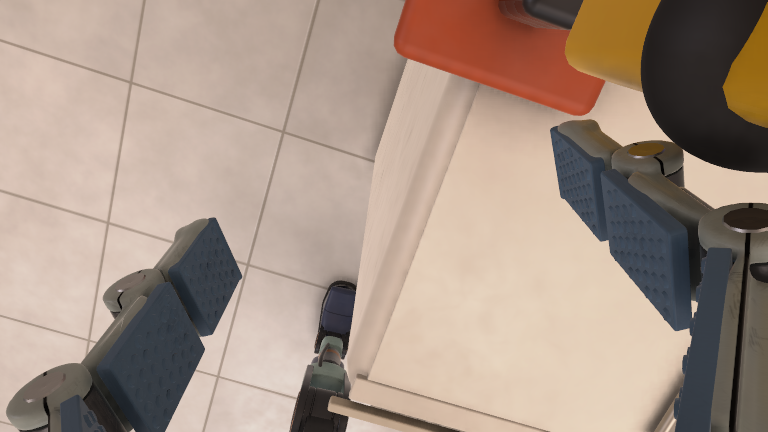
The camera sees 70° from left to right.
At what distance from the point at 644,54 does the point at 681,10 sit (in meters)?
0.011

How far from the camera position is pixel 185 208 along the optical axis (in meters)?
1.345

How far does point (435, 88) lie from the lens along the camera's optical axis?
1.594 ft

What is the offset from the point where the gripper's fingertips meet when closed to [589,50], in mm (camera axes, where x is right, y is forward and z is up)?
(61, -6, 51)

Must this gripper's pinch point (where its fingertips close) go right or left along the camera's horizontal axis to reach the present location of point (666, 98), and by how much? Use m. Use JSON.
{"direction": "right", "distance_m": 0.054}

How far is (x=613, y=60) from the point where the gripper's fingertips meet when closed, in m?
0.078

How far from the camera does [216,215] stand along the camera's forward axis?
1.349 metres

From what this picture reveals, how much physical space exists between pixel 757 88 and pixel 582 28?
0.096 m

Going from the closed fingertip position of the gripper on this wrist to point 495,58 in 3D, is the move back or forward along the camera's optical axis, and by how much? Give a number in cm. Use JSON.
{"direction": "forward", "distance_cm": 17.5}

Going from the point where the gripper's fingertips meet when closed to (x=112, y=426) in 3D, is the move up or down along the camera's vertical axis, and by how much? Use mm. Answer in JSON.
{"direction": "down", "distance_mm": 44}

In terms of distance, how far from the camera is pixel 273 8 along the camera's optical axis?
1.182 meters

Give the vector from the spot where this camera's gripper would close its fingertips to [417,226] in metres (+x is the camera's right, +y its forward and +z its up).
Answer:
(0.026, 0.273, -0.007)

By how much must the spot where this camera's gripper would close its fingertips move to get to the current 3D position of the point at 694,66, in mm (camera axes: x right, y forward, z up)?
(55, -71, 29)

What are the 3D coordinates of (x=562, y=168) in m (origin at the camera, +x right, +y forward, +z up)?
(0.054, 0.165, 0.014)

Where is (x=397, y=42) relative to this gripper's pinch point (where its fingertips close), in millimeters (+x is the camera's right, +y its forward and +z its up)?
(8, 176, 112)

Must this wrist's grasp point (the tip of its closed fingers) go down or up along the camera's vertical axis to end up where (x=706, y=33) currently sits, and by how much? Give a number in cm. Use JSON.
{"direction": "up", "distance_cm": 3.4}

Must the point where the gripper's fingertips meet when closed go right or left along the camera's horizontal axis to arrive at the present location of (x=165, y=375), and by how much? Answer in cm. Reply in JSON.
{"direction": "left", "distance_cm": 5.4}

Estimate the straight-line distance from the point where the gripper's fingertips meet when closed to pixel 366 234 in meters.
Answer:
0.595

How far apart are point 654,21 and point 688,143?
25 mm

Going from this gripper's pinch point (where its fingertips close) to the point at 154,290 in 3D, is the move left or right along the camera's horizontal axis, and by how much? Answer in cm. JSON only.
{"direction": "left", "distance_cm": 6.1}
